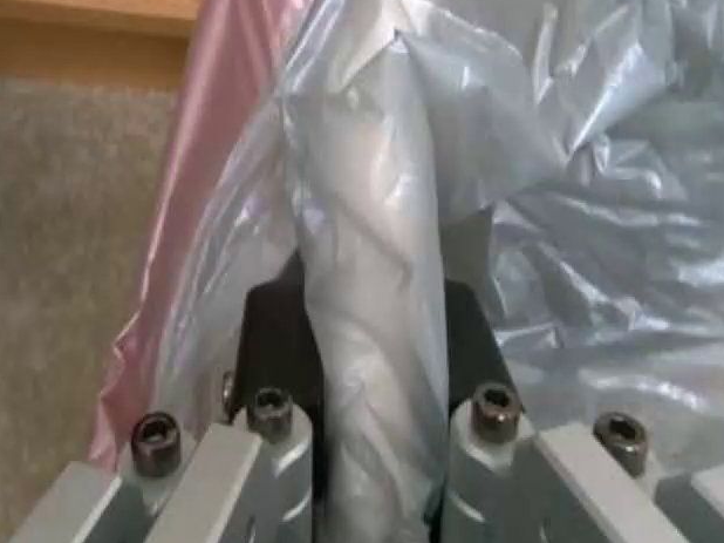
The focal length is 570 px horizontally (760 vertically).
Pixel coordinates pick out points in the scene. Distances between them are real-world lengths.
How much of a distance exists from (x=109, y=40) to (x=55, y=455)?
19.0 cm

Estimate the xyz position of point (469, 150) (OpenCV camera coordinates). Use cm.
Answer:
(2.1, -1.8, 11.9)

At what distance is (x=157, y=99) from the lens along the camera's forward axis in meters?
0.38

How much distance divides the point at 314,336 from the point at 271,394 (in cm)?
1.6

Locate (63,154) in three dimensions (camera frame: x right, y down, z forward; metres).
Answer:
(-0.190, -0.056, 0.348)

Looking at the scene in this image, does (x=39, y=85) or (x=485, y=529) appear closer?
(x=485, y=529)

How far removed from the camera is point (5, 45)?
330 mm

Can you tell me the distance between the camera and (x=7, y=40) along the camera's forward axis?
0.33 m

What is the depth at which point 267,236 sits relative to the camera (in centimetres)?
12.5

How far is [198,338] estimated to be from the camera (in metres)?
0.13

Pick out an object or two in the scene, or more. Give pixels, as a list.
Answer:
- garbage bag [579,110]

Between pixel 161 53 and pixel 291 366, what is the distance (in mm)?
305

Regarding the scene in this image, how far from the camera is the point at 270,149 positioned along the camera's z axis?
0.416 feet

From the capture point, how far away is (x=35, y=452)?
0.30m

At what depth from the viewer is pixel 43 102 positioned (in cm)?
35.2

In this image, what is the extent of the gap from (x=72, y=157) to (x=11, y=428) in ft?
0.43

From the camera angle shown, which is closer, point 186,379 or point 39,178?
point 186,379
